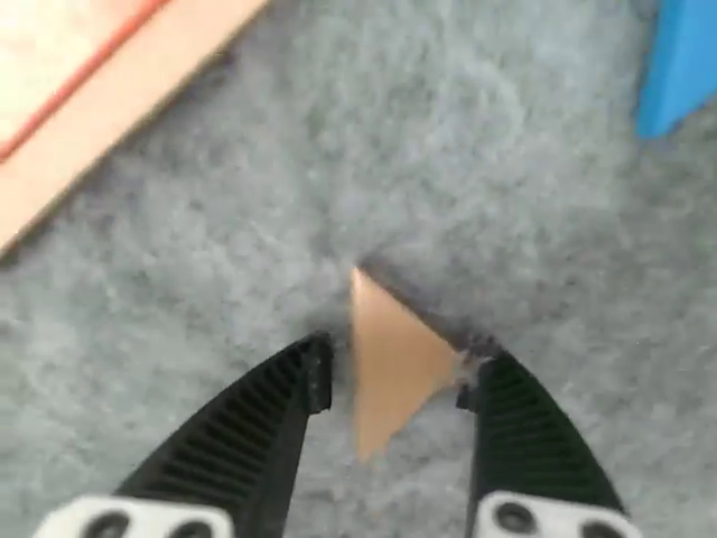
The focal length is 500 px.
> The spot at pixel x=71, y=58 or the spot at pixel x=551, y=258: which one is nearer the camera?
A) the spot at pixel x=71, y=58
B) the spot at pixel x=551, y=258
A
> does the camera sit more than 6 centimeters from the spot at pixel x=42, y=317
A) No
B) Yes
B
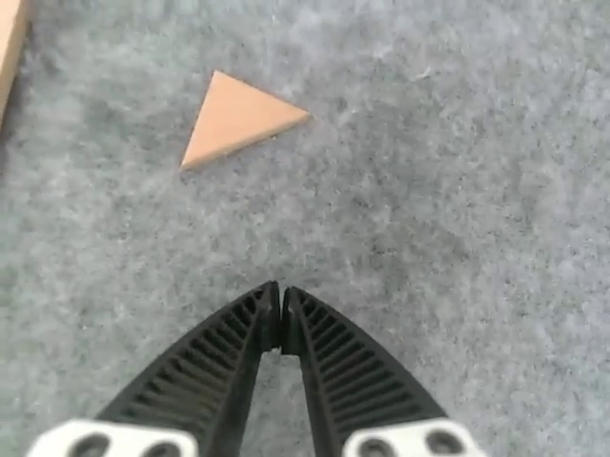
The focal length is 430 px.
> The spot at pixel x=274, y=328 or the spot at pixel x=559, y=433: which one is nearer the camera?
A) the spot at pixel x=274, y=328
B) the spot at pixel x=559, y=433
A
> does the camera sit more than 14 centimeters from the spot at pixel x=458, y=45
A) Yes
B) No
A
